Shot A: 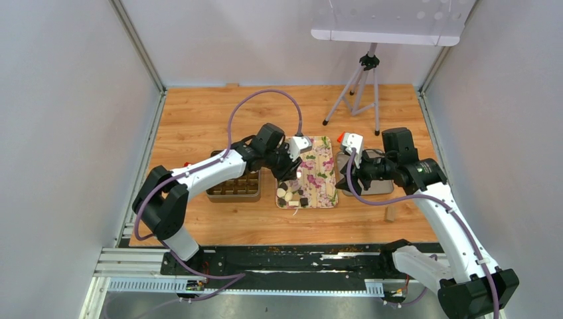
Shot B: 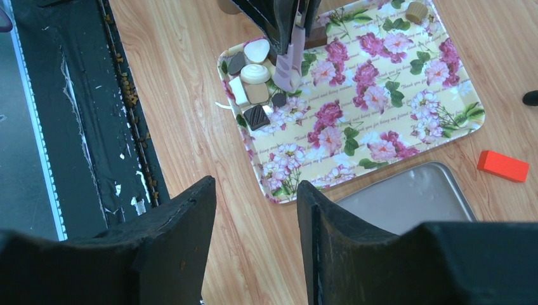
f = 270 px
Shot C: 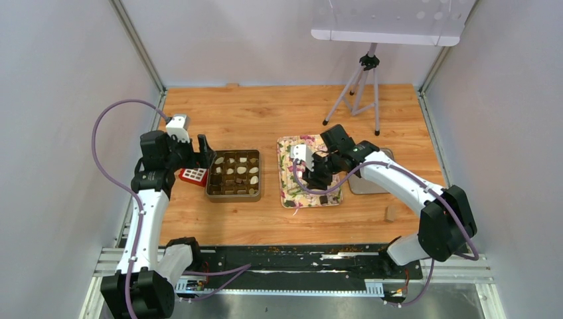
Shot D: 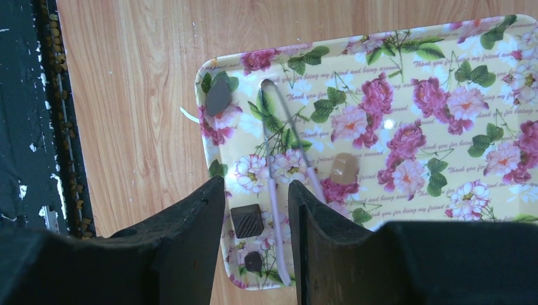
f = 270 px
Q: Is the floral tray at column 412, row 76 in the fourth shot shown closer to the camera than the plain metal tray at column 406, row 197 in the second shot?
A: Yep
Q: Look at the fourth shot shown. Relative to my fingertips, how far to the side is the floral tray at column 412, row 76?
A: Right 13.6 centimeters
